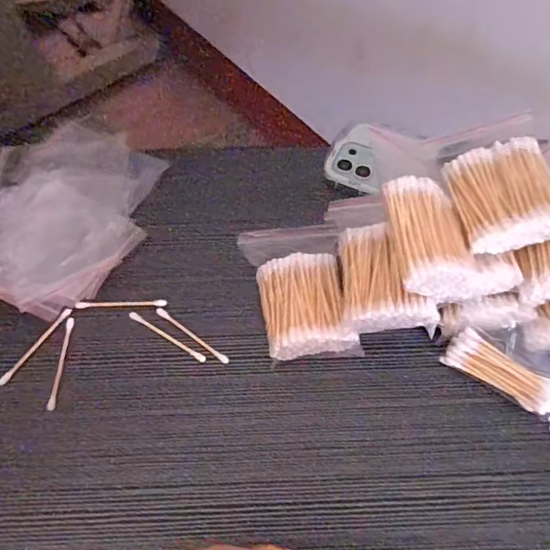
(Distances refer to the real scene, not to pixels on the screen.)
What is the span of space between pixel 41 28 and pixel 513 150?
1329 mm

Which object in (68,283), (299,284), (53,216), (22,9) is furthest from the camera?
(22,9)

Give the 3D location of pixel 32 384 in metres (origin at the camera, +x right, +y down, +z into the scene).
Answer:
(-0.175, 0.081, 0.371)

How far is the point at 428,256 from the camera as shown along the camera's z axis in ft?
0.939

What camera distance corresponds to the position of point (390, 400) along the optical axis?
381 mm

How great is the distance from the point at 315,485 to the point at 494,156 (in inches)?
10.73

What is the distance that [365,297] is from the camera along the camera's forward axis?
32.6cm

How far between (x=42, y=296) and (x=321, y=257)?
0.216m

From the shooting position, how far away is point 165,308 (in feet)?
1.290

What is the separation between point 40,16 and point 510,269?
1375 mm

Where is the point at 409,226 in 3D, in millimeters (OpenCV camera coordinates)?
(82, -28, 295)

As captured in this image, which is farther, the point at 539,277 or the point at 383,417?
the point at 383,417

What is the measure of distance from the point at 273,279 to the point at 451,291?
0.413 ft

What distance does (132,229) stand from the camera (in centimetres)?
42.2

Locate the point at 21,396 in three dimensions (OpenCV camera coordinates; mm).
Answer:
(-181, 89, 366)

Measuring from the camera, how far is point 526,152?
321 mm

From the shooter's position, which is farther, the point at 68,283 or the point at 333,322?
the point at 68,283

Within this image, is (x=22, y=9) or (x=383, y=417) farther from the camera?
(x=22, y=9)

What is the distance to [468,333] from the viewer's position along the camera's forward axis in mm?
339

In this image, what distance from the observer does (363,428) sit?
0.382 metres

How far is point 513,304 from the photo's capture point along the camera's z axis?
1.097 ft

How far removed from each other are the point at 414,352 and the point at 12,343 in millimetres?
303

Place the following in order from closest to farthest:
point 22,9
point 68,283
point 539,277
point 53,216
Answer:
point 539,277
point 68,283
point 53,216
point 22,9
